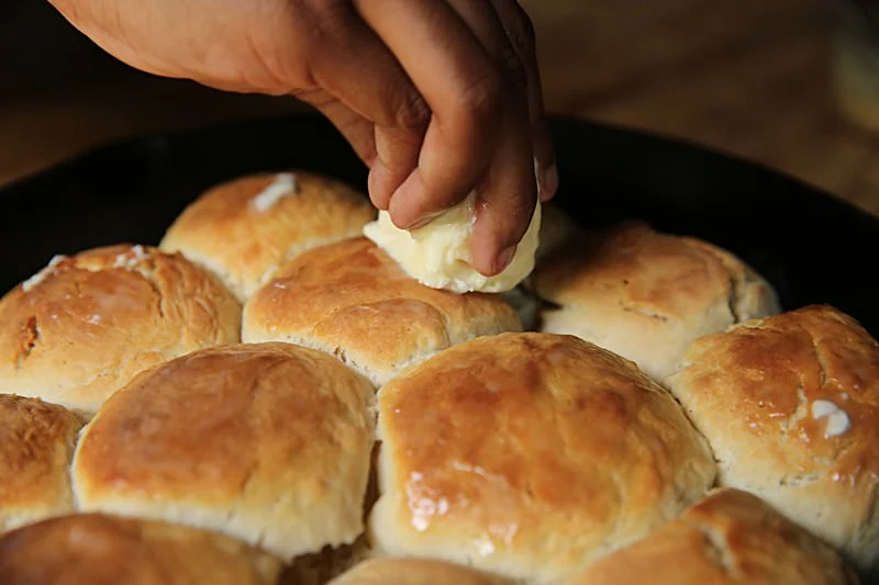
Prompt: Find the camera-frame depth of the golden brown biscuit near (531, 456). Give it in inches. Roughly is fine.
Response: approximately 14 in

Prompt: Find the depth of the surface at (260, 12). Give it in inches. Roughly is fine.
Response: approximately 14 in

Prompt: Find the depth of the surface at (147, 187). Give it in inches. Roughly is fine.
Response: approximately 20 in

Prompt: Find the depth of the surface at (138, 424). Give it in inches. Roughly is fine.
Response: approximately 14 in

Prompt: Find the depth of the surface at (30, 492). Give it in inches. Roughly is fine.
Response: approximately 14 in

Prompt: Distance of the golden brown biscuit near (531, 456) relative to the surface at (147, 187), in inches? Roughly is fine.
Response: approximately 9 in

